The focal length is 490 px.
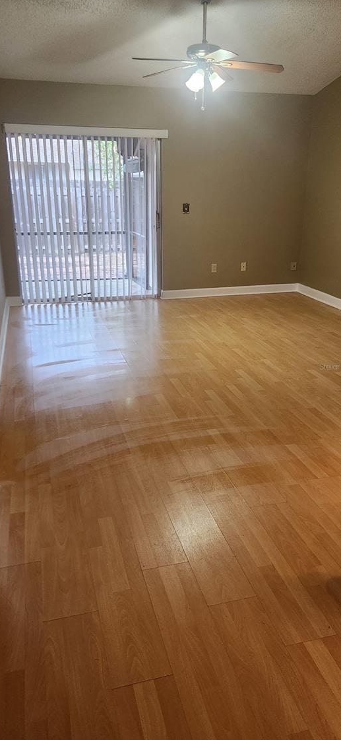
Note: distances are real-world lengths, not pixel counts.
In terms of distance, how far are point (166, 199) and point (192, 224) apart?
0.47 metres

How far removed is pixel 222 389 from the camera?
142 inches

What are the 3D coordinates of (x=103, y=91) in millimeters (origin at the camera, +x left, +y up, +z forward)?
(773, 3201, 5626)

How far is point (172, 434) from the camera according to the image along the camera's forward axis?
116 inches

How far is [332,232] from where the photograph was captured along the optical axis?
614 centimetres

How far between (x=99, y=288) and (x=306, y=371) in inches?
129

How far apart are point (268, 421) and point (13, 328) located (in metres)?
3.08

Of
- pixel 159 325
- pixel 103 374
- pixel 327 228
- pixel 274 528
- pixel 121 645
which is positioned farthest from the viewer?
pixel 327 228

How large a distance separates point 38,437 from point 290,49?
4.55 m

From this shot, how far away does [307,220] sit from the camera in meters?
6.72

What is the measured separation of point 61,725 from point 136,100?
6052 mm

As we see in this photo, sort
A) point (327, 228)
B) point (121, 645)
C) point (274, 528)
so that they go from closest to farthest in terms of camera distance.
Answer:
point (121, 645) → point (274, 528) → point (327, 228)

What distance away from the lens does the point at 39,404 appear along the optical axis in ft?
10.8

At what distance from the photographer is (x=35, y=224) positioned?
5.85m

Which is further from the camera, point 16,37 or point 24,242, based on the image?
point 24,242

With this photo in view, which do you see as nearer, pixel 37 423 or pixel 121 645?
pixel 121 645

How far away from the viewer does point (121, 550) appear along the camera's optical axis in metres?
1.99

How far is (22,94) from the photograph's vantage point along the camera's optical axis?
5.41 m

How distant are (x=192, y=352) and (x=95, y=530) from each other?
98.0 inches

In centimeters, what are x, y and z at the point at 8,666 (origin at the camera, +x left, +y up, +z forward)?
(49, -90, 149)

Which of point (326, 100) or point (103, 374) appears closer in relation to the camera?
point (103, 374)

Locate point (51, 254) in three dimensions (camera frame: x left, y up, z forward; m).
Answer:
(1.45, 1.41, 6.01)

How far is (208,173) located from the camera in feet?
20.5
